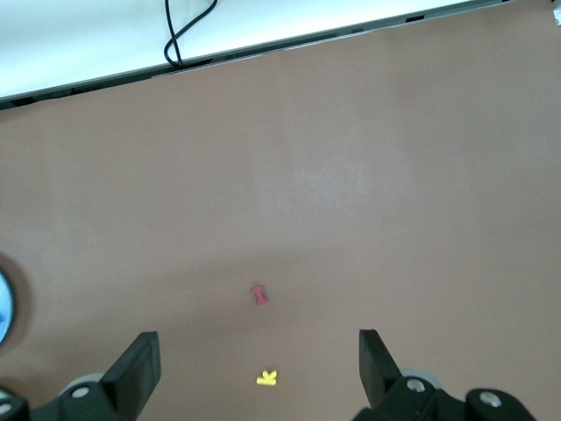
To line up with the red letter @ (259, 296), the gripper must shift left.
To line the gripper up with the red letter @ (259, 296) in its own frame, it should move 2.6 cm left and 13.5 cm down.
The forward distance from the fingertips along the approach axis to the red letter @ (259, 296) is 41.3 cm.
